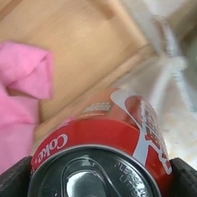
(1) How much greater is the camera distance to point (19,50) than to point (82,141)?
(A) 0.746 m
(B) 0.377 m
(C) 1.049 m
(D) 0.530 m
Solution: (B)
(2) What's the camera's distance to point (42,159)?
(A) 0.209 m
(B) 0.112 m
Solution: (B)
(3) Along the viewing direction, how far away is point (149,137)?
(A) 0.210 m
(B) 0.039 m
(C) 0.068 m
(D) 0.119 m
Solution: (D)
